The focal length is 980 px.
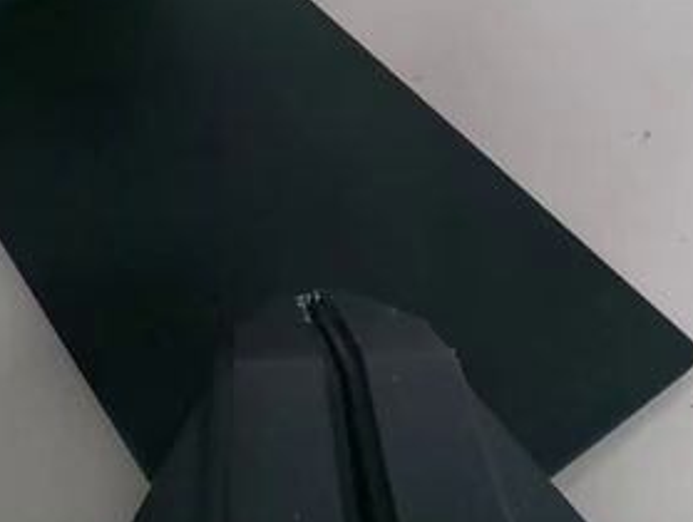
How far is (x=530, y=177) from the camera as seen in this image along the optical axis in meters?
0.117

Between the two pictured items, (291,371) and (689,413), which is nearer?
(291,371)

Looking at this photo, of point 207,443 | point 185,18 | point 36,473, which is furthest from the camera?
point 185,18

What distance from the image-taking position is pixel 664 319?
4.29 inches

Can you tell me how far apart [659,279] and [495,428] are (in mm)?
45

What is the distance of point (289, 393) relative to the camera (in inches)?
2.85

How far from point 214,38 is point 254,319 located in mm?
48

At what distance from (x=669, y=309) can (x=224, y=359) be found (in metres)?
0.052

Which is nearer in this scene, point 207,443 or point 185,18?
point 207,443

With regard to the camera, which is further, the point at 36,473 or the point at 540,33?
the point at 540,33

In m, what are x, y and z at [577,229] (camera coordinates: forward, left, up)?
(0.114, -0.026, 0.003)

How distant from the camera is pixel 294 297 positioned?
99 mm

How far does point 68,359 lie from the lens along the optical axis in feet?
0.335

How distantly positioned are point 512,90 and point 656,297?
0.032 m

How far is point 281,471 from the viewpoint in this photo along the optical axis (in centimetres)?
6.6

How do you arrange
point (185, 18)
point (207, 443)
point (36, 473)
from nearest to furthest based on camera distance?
point (207, 443)
point (36, 473)
point (185, 18)

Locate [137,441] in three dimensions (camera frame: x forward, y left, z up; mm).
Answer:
(97, 21, -18)

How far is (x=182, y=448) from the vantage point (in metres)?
0.074

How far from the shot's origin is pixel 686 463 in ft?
0.329

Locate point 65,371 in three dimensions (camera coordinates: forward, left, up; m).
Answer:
(0.101, 0.030, -0.012)

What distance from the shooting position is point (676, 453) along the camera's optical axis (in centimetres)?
10.1

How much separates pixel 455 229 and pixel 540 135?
2.0 centimetres

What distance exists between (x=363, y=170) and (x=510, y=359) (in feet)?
0.092
